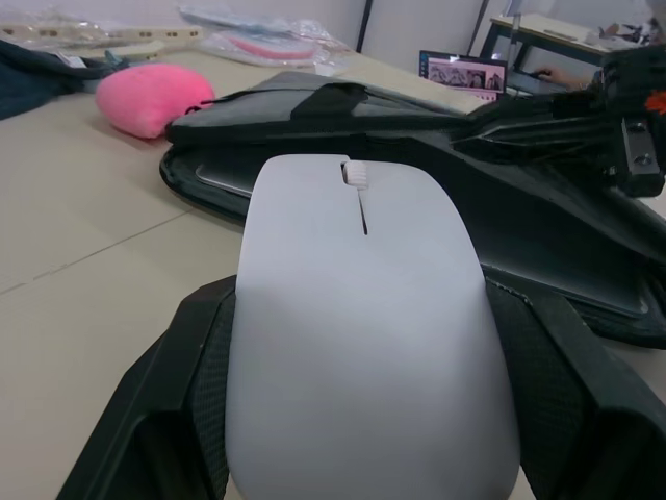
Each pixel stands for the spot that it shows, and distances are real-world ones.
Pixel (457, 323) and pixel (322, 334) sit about 1.1 inches from each other.
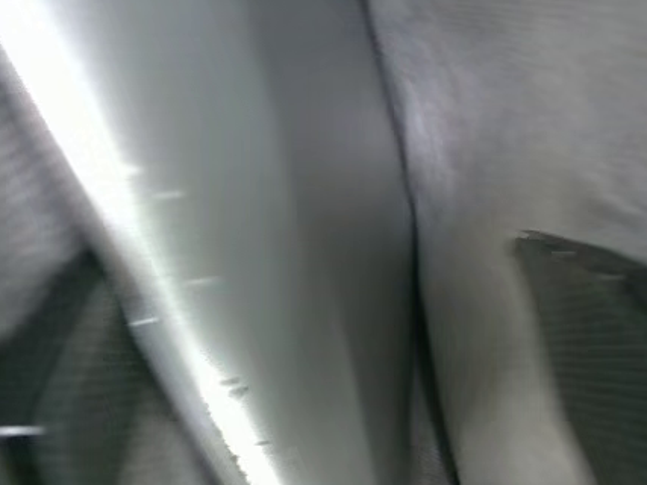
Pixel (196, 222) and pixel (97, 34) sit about 1.1 inches from each other.
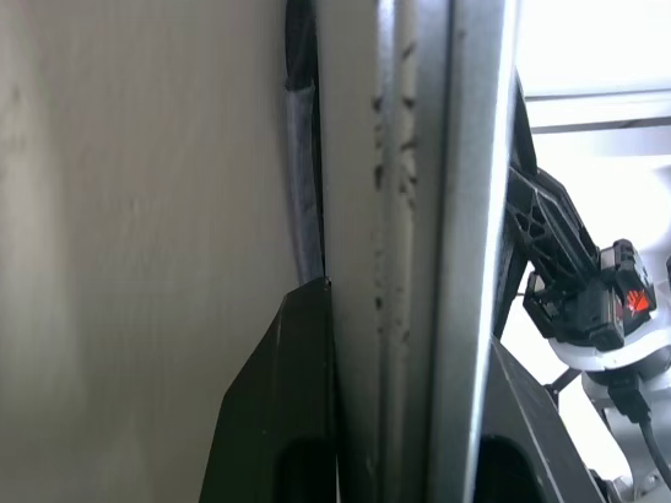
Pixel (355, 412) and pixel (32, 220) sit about 2.3 inches from each other.
